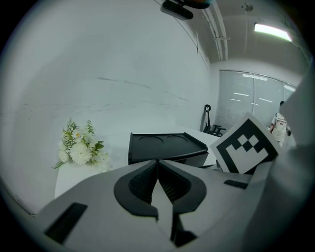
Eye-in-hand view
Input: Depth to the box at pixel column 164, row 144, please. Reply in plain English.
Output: 8.5 inches, roughly.
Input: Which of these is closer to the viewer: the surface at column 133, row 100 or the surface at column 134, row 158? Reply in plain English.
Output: The surface at column 134, row 158.
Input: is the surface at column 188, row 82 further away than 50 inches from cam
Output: No
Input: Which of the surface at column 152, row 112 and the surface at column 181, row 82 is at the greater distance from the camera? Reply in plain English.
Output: The surface at column 181, row 82.
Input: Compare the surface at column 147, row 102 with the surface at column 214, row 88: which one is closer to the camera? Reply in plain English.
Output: The surface at column 147, row 102 is the nearer one.
